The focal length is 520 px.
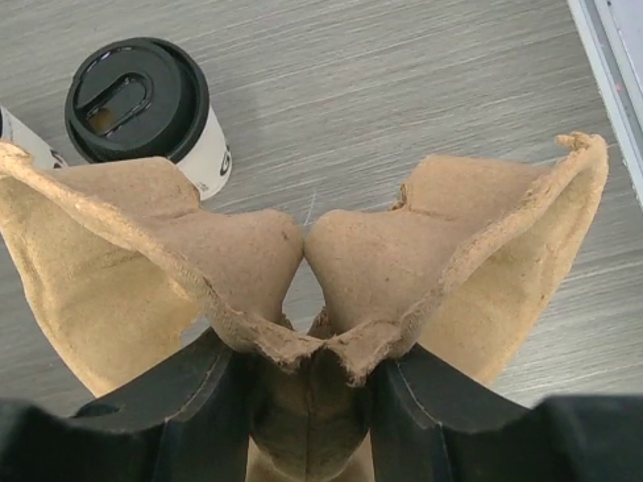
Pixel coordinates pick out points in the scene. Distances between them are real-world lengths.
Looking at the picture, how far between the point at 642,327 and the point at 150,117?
1.167ft

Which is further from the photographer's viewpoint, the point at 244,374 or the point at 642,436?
the point at 244,374

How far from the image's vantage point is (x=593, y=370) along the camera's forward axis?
0.357 m

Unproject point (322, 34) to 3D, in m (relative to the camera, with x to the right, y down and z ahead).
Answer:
(0.000, -0.172, 0.433)

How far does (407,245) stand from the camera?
13.4 cm

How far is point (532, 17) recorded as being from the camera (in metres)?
0.418

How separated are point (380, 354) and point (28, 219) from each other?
9.5 centimetres

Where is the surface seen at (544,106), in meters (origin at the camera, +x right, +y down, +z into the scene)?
(0.173, -0.104, 0.401)

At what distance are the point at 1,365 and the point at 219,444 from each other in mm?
399

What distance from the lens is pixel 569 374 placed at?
358 millimetres

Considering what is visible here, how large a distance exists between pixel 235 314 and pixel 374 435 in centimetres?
3.9

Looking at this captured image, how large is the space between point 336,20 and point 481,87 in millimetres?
133

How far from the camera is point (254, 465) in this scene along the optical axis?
0.440 feet

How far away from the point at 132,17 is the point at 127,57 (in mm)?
179

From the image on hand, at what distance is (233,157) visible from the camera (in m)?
0.419

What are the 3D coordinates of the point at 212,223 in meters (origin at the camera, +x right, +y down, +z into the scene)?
(-0.028, -0.005, 0.133)

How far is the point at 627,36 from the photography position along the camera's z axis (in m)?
0.396

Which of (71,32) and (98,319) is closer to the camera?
(98,319)

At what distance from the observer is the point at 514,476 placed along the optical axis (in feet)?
0.136

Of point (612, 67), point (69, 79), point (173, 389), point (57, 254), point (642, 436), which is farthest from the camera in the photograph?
point (69, 79)

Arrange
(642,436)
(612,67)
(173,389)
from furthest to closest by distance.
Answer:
(612,67)
(173,389)
(642,436)

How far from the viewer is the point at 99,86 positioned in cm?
30.7

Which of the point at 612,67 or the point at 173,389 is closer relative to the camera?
the point at 173,389
